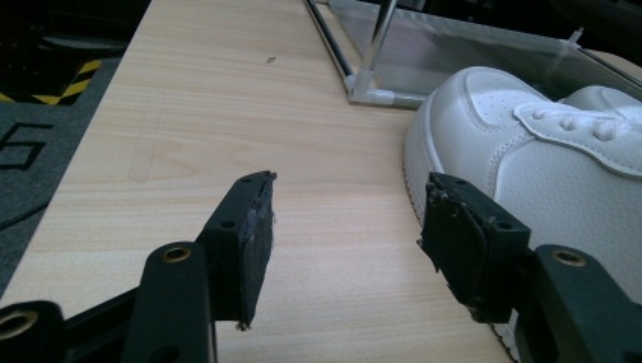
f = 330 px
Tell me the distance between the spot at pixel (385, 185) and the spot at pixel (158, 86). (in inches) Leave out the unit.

7

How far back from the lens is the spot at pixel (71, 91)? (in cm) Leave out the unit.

115

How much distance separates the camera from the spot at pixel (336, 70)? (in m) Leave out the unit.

0.30

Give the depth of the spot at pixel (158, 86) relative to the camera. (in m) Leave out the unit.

0.23

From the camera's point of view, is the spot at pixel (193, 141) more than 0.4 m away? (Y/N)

N.

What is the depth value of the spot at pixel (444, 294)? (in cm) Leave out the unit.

15

